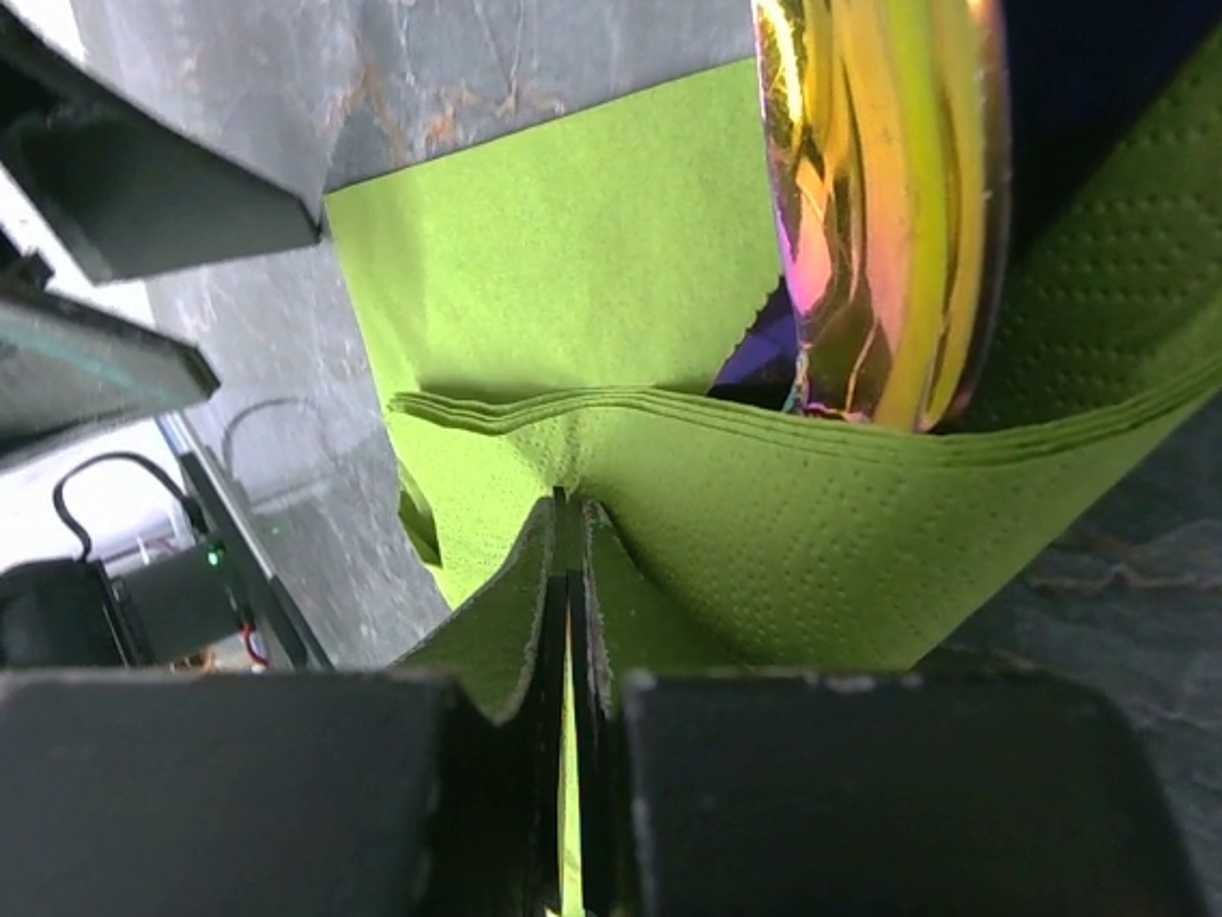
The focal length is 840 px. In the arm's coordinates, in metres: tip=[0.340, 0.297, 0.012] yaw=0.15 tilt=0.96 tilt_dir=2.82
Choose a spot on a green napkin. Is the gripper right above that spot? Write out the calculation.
Green napkin: at (556, 283)
Spot straight below the gripper: (592, 510)
Offset right in the picture ≈ -0.007 m
Offset up in the picture ≈ 0.041 m
Picture right, in the arm's axes = (cos(yaw), sin(yaw)) = (cos(0.15), sin(0.15)) = (0.989, 0.149)
Picture up, in the arm's axes = (-sin(yaw), cos(yaw)) = (-0.149, 0.989)
Move = offset right · picture right + offset up · picture up = -0.007 · (0.989, 0.149) + 0.041 · (-0.149, 0.989) = (-0.013, 0.040) m
Goal = tip + move = (0.340, 0.297) + (-0.013, 0.040) = (0.327, 0.337) m
Length of the move = √((-0.013)² + 0.040²) = 0.042 m
Lined up (within 0.02 m)? 0.042 ≥ 0.02, so no
